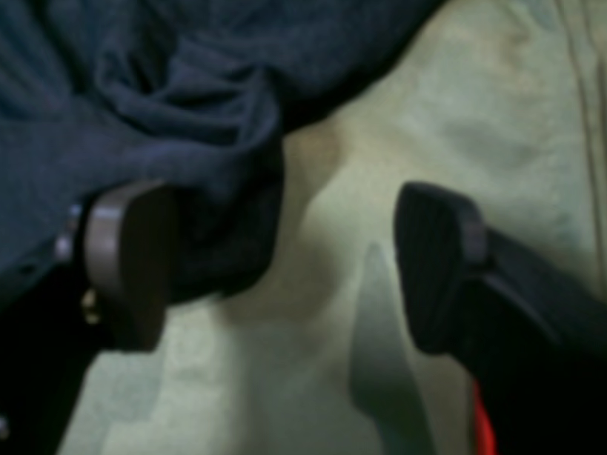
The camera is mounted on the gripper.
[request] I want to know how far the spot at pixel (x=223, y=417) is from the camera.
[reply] About 11.2 cm.
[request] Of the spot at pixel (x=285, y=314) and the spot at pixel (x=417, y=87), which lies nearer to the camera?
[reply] Going with the spot at pixel (x=285, y=314).
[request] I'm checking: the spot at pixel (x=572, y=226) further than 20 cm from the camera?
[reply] Nope
